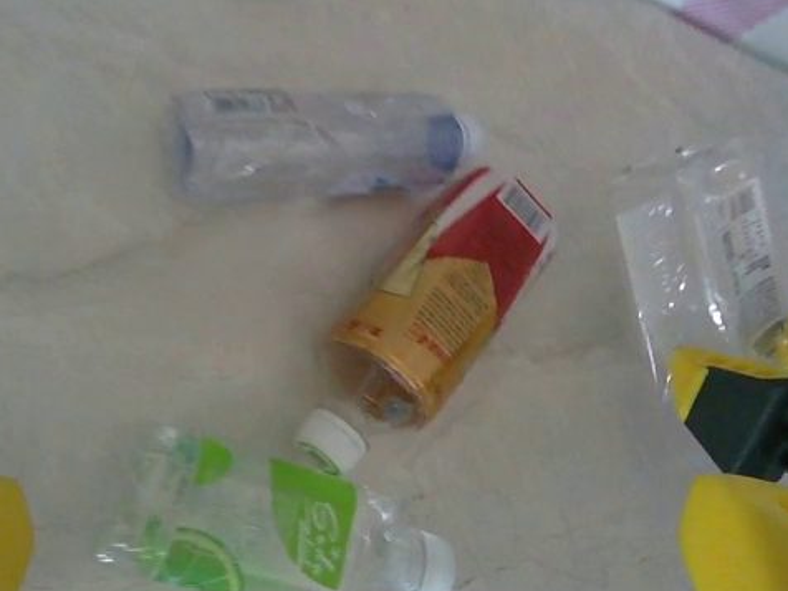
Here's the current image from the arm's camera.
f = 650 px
1. Which of the red-labelled bottle at (449,297) or the green-labelled bottle at (267,537) would come nearer the other if slid rightward in the camera's view?
the green-labelled bottle
2. Someone told to hand over the left one of the green-labelled bottle at (267,537) and the red-labelled bottle at (449,297), as seen in this photo, gives the green-labelled bottle at (267,537). Was that wrong?
no
